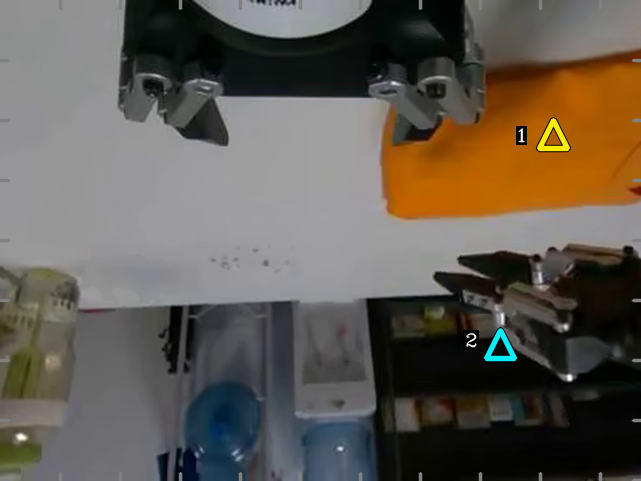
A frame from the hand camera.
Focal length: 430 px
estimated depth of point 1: 0.37m
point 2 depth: 2.04m
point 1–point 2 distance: 1.89m
